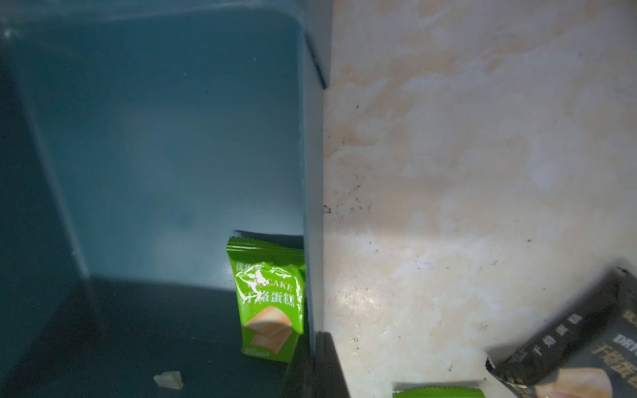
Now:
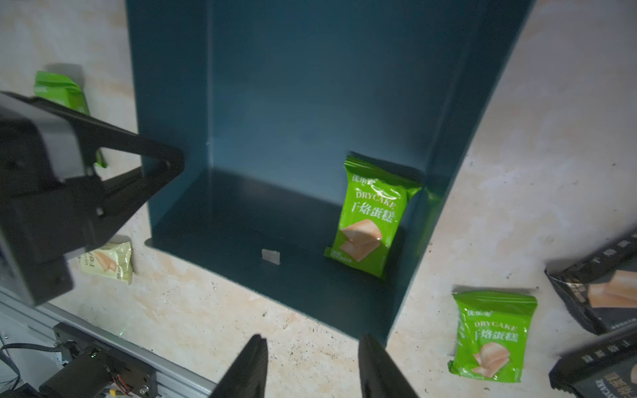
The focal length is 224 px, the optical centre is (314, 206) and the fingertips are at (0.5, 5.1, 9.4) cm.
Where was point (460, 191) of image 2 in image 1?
[372, 282]
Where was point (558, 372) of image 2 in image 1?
out of view
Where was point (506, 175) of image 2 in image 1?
[418, 261]
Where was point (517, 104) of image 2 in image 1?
[409, 184]
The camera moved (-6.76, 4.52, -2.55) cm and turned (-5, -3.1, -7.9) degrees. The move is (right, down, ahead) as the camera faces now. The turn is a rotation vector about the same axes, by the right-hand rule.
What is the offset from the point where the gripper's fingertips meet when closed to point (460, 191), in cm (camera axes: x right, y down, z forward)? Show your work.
Match in image 1: (372, 282)
Lens distortion: small
With the camera's turn undone = (372, 282) rotated by (5, 3.1, 7.9) degrees = (374, 270)
Parallax in x = 374 - 460 = -86 px
Pixels from centre = 374 - 314 = 60 px
Depth = (focal length * move right - pixels from centre * move ahead) / parallax = (224 * (-6.76) - 60 * (-2.55)) / (-86) = (-1514.24 - (-153)) / (-86) = -1361.24 / (-86) = 15.8 cm
Right of the camera = (x - centre x) * depth / focal length = (460 - 314) * 15.8 / 224 = 10.3 cm
Down from the camera = (y - centre y) * depth / focal length = (191 - 206) * 15.8 / 224 = -1.1 cm
Offset = (right, down, depth) - fingertips = (10.3, -1.1, 15.8) - (0.5, 5.1, 9.4) = (9.8, -6.2, 6.4) cm
If I closed now, would that point be between the fingertips? no
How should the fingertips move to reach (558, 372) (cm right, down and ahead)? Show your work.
Match in image 1: out of view, so can't triangulate
Estimated depth ~ 17.3 cm
Right of the camera ~ 19.0 cm
Down from the camera ~ 12.1 cm
Offset = (right, down, depth) - fingertips = (19.0, 12.1, 17.3) - (0.5, 5.1, 9.4) = (18.5, 7.0, 7.9) cm
If I closed now, would that point be between the fingertips? no
